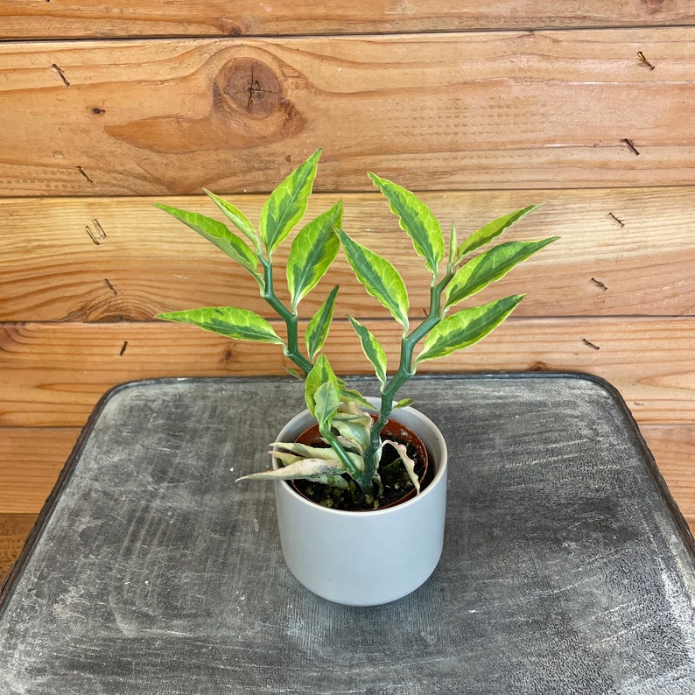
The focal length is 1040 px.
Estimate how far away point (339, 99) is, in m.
0.717
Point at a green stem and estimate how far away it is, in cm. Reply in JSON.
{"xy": [301, 359], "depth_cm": 58.1}
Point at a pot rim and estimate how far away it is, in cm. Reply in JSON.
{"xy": [396, 507], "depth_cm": 55.7}
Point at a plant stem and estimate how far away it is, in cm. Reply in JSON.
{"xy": [402, 375], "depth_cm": 55.5}
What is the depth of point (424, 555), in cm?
58.7
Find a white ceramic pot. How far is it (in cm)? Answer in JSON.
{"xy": [366, 536], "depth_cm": 56.0}
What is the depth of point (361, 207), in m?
0.761
